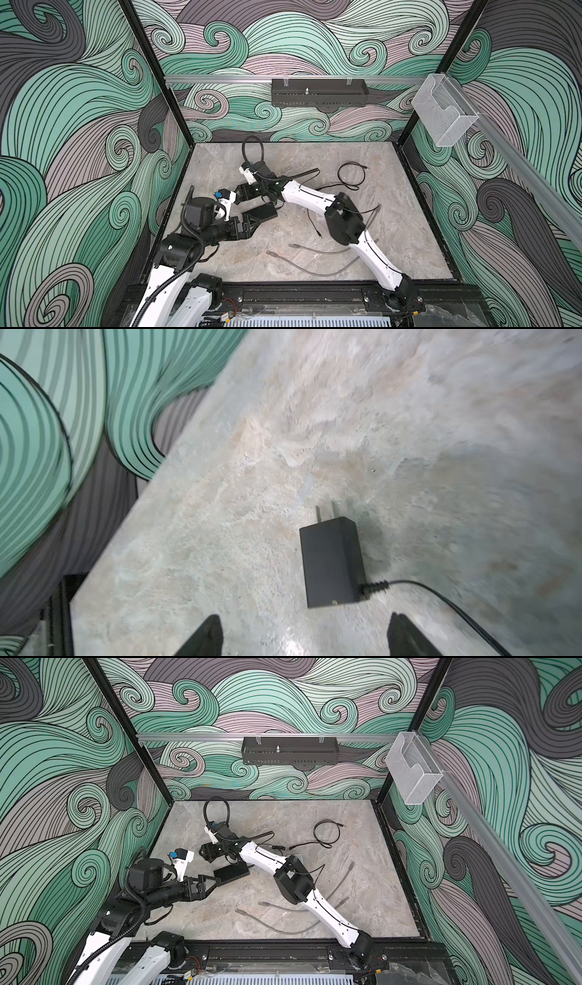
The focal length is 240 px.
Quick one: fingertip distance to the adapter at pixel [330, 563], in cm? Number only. 6.1
